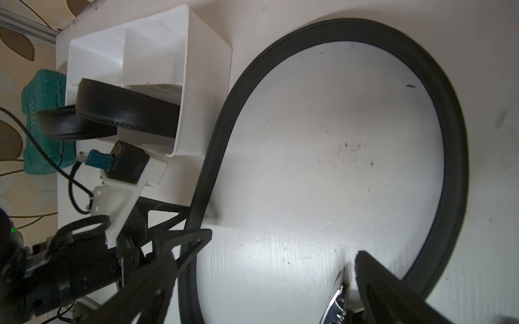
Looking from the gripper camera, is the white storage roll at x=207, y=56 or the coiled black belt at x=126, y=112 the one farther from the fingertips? The white storage roll.
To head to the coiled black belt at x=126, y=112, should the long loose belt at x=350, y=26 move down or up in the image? Down.
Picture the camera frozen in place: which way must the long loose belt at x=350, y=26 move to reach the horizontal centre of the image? Left.
